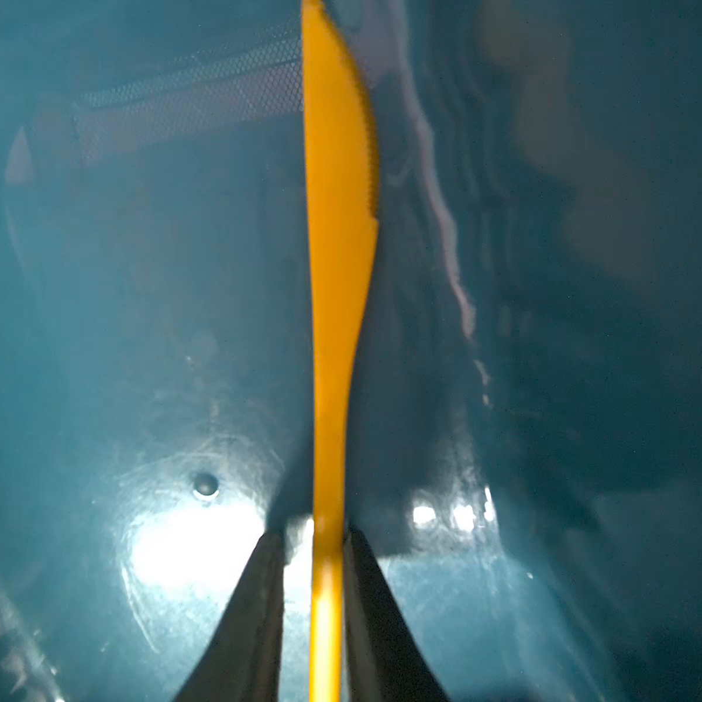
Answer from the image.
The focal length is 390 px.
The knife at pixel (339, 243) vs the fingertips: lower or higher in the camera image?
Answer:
Higher
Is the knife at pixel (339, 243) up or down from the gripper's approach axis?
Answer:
Up
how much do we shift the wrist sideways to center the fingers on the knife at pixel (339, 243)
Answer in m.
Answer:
Right by 0.006 m
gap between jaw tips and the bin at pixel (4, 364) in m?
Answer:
0.082 m
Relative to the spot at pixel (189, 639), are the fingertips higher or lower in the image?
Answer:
Higher
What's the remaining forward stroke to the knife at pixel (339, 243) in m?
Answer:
0.015 m
